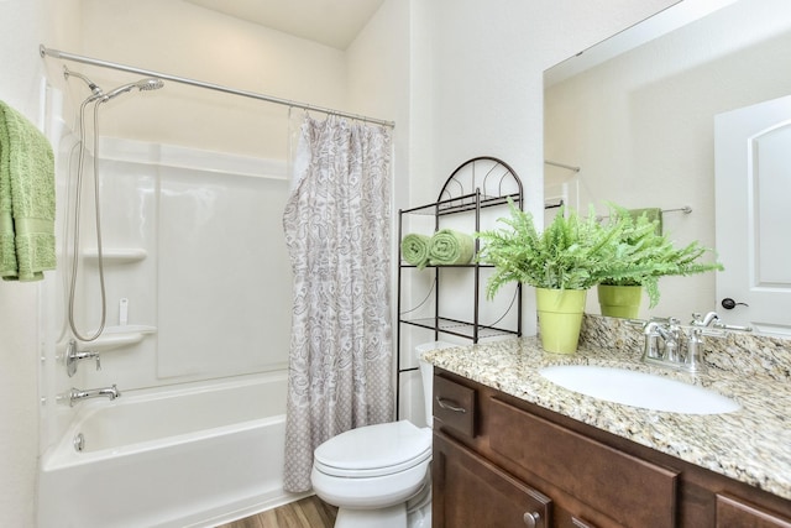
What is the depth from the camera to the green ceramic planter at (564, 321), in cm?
105.1
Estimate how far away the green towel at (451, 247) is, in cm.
153.5
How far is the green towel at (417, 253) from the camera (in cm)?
168.3
